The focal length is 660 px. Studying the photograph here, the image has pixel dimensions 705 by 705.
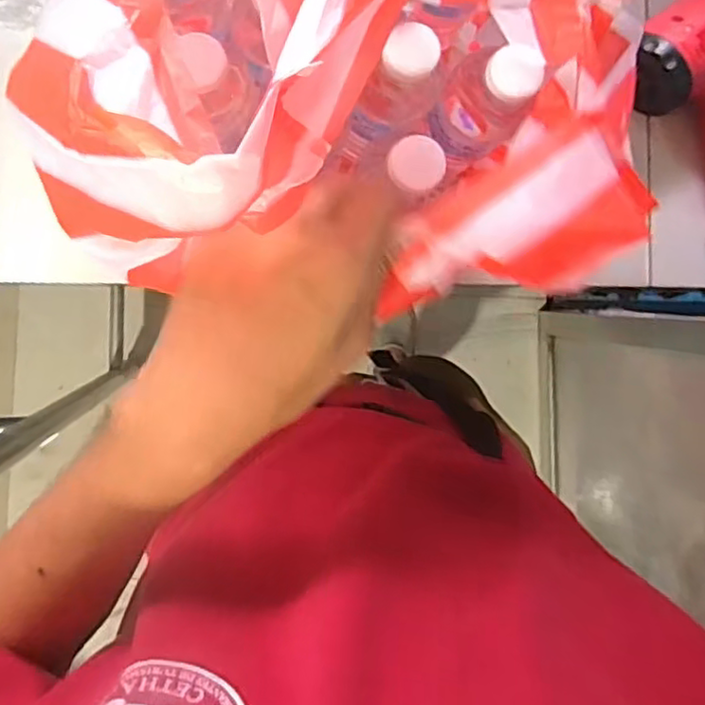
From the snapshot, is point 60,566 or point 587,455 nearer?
point 60,566

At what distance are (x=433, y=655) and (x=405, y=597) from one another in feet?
0.109

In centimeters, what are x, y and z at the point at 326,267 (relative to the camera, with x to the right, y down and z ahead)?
(-1.1, -3.4, 25.2)

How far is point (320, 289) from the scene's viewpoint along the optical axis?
0.253 meters

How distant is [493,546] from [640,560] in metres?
1.461

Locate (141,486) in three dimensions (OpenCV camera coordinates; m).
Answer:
(-0.084, 0.051, 0.266)

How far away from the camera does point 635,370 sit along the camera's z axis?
63.33 inches

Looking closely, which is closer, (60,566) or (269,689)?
(269,689)

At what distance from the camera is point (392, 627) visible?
29.4 cm

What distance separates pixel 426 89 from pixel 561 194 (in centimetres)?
14.5

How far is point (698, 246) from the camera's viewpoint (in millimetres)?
604

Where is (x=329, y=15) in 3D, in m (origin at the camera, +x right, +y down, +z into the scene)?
(-0.008, -0.118, 0.214)

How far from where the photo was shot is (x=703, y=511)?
1.721m

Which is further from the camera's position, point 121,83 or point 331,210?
point 331,210

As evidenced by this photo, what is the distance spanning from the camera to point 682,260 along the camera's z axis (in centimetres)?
61.0

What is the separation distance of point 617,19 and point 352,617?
1.252 feet

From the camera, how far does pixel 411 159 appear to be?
35.4cm

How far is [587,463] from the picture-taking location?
1705 millimetres

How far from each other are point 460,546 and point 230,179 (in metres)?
0.256

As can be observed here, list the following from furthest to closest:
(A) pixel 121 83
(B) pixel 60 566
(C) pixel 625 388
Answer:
(C) pixel 625 388 > (B) pixel 60 566 > (A) pixel 121 83

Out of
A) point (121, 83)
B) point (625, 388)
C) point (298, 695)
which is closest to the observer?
point (121, 83)

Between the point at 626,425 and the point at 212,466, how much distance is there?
1582mm

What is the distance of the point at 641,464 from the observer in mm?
1693
